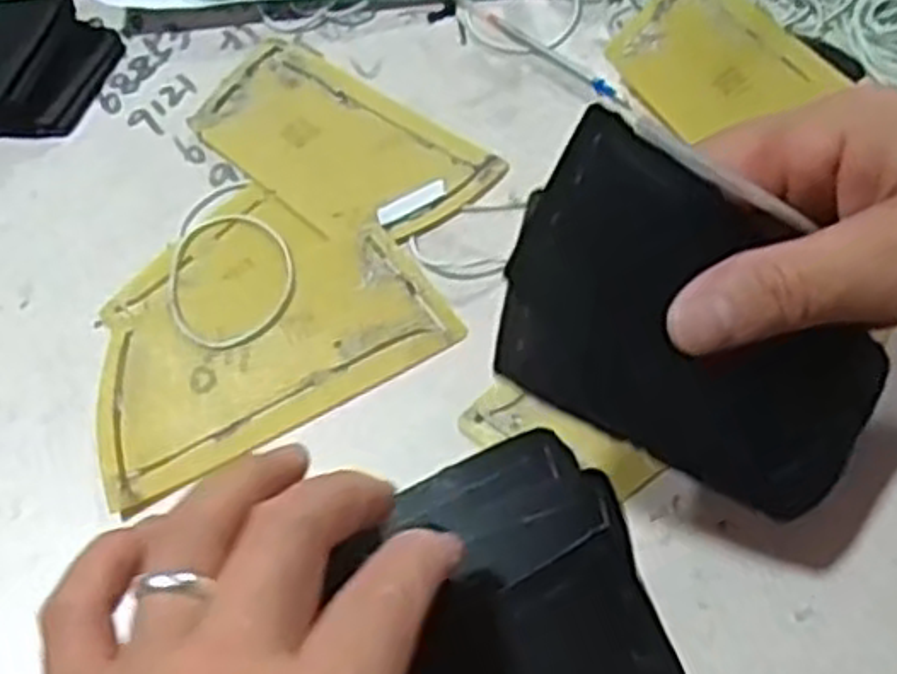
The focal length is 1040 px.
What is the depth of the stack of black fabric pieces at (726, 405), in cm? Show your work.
Edges: (522, 222), (875, 408)
Real span ≈ 10.6 cm
Apparent span = √((875 - 522)² + (408 - 222)²) = 399 px
Distance from the camera = focal length × real span / apparent span = 1040 × 10.6 / 399 = 27.6 cm
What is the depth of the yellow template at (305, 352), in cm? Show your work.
Edges: (107, 505), (459, 318)
Real span ≈ 13.8 cm
Apparent span = √((459 - 107)² + (505 - 318)²) = 399 px
Distance from the camera = focal length × real span / apparent span = 1040 × 13.8 / 399 = 36.0 cm
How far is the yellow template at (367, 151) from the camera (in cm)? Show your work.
Edges: (220, 82), (453, 215)
Real span ≈ 10.3 cm
Apparent span = √((453 - 220)² + (215 - 82)²) = 268 px
Distance from the camera = focal length × real span / apparent span = 1040 × 10.3 / 268 = 40.0 cm
